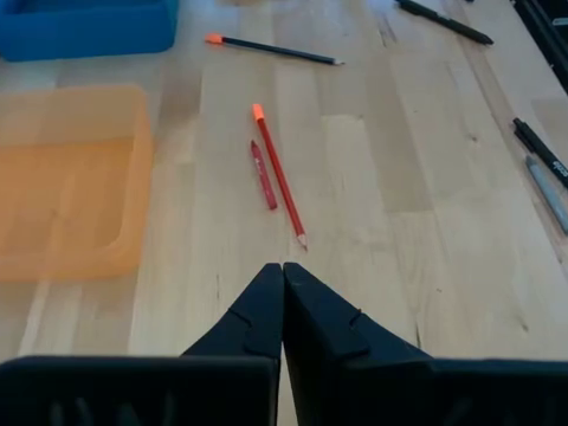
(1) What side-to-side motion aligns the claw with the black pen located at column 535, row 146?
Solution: right: 287mm
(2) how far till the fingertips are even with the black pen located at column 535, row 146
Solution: 300mm
